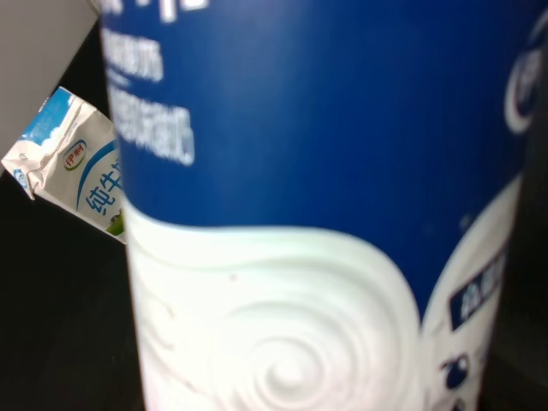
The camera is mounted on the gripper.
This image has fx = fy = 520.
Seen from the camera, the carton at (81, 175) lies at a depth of 35.7 cm.
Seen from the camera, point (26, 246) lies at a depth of 44.7 cm.
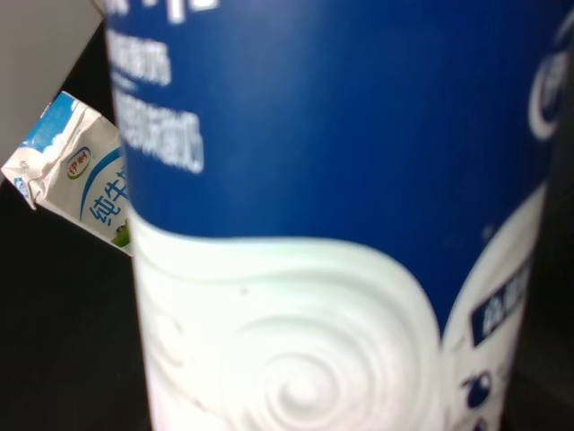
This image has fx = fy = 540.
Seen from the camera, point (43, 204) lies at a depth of 34.3 cm.
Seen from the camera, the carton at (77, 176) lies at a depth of 34.9 cm.
